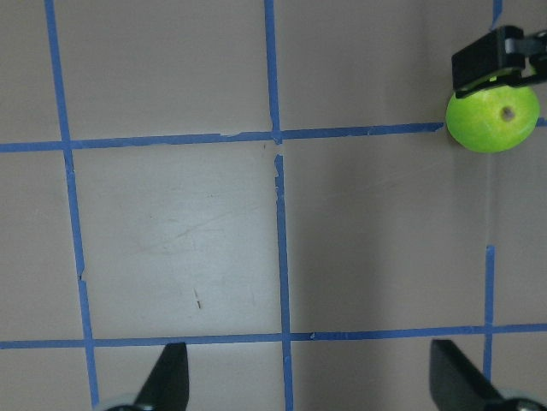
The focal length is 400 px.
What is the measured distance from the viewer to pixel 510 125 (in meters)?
0.378

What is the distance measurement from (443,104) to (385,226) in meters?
0.148

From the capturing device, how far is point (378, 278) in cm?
46.3

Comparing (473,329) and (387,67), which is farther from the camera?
(473,329)

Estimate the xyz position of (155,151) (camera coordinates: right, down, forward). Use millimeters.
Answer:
(-136, -62, 447)

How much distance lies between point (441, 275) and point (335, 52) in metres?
0.279

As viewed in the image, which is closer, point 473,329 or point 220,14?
point 220,14

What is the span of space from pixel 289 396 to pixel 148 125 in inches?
14.30

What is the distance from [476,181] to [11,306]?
564 mm

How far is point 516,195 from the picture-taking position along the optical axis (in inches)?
17.55

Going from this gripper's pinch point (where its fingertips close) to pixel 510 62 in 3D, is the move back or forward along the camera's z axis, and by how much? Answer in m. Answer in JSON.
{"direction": "forward", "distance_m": 0.111}

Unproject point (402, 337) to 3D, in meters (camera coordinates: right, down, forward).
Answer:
(0.152, 0.156, 0.473)

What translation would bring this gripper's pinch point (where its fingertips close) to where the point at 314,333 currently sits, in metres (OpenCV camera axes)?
(0.033, 0.093, 0.314)

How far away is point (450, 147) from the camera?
0.440 meters

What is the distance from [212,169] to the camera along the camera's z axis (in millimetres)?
449

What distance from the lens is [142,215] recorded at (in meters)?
0.458

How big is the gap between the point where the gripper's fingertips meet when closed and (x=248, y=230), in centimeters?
30.3

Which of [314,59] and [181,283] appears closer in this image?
[314,59]

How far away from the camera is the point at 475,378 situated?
0.379 ft

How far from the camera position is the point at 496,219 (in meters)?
0.450

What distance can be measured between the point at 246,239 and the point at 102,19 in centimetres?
28.7

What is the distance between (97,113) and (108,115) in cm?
1.2

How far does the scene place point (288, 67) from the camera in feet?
1.417

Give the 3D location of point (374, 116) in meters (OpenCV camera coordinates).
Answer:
(0.109, -0.099, 0.437)

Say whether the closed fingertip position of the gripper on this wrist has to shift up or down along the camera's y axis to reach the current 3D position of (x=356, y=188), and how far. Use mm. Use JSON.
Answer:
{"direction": "up", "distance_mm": 78}
